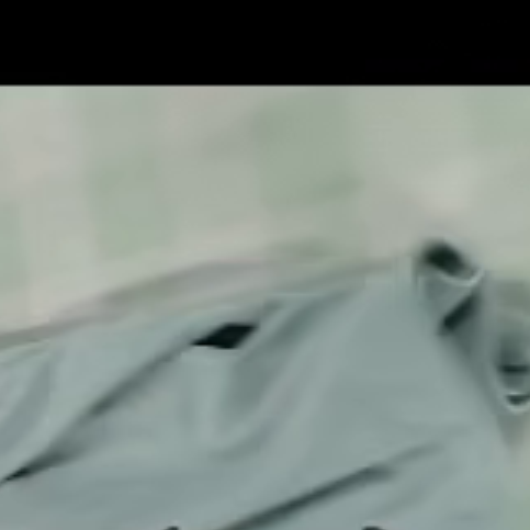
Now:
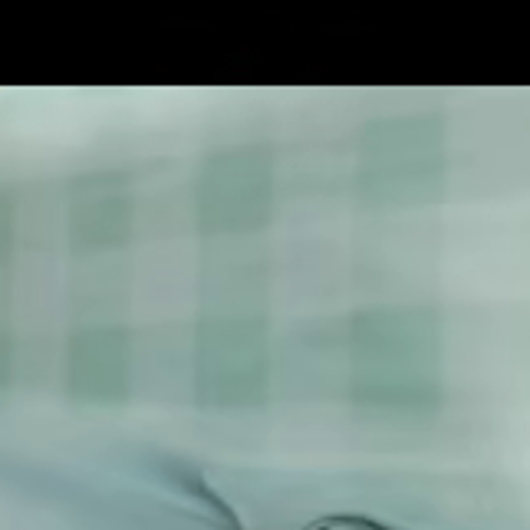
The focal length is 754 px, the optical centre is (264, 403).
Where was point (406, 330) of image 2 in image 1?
[314, 122]
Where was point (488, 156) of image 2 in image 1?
out of view
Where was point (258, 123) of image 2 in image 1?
out of view
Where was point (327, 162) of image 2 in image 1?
out of view
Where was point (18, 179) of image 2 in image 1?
out of view
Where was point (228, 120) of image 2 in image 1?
out of view
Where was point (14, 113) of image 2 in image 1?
out of view
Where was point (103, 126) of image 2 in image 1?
out of view
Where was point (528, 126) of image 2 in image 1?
out of view
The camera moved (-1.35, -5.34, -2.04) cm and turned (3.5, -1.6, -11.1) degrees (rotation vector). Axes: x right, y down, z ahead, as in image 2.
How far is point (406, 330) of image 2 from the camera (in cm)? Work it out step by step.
In image 1: (314, 122)
Lens distortion: small
Corrected for the turn = (314, 122) rotated by (-3.5, 1.6, 11.1) degrees = (382, 189)
Parallax in y = 189 - 330 = -141 px
Pixels from centre = 189 - 403 = -214 px
Depth = (focal length · move down - pixels from centre · move ahead) / parallax = (754 · (-5.34) - (-214) · (-2.04)) / (-141) = (-4026.36 - 436.56) / (-141) = -4462.92 / (-141) = 31.7 cm
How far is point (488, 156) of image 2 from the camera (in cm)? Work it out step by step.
In image 1: out of view, so can't triangulate
Estimated depth ≈ 30.2 cm
